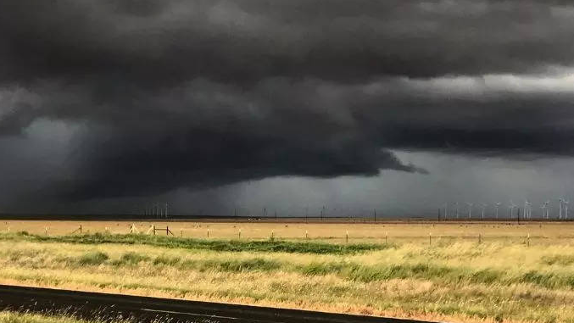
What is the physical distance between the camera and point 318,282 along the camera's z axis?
1462 inches

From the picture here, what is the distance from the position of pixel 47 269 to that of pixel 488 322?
98.6 feet

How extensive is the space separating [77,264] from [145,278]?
36.8ft

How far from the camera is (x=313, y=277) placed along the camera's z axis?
39.4m

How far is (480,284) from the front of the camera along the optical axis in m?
35.9

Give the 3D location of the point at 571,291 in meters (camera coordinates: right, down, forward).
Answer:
(12.60, 5.73, 33.67)

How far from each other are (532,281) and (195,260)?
2127 centimetres

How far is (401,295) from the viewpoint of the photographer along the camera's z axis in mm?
32876

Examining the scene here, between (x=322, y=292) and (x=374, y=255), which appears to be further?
(x=374, y=255)

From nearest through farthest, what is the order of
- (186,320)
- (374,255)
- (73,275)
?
(186,320) < (73,275) < (374,255)

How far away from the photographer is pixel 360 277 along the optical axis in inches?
1552

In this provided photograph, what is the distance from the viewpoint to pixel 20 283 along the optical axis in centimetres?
3407

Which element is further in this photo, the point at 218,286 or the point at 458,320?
the point at 218,286

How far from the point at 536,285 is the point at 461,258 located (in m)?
10.3

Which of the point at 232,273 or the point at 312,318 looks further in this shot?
the point at 232,273

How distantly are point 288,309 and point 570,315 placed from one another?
9698 mm

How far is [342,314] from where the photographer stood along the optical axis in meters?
25.5

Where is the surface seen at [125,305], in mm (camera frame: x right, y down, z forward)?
(-5584, 4956, 25607)

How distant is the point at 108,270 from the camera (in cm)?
4425

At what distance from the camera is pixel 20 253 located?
54.9 m

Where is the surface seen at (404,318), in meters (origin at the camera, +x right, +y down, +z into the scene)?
(3.83, 5.15, 24.84)

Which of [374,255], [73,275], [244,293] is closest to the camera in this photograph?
[244,293]

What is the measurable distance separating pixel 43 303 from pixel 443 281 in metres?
19.5
